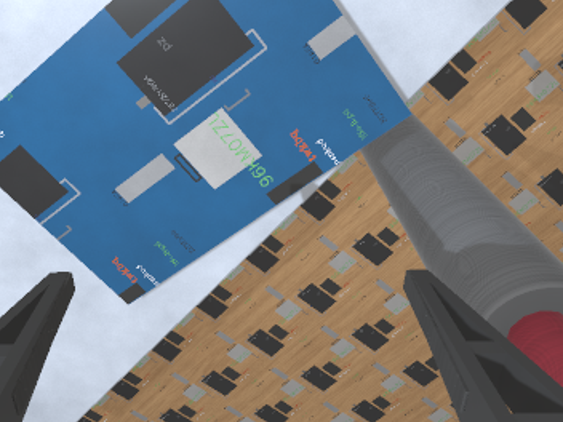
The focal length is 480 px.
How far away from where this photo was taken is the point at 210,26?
0.803 feet

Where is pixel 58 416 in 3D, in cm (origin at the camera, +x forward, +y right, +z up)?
(41.3, -18.7, -16.8)

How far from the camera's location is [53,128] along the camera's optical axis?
26.7 cm

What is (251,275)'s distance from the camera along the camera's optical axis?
1.236m

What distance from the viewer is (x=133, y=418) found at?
4.807 feet

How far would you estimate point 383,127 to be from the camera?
0.281 m

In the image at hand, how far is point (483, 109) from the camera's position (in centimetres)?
105.4

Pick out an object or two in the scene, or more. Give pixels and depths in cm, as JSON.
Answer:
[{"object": "book", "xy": [187, 104], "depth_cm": 26.6}]

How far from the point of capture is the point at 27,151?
0.273 meters

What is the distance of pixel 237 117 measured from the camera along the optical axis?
0.892ft
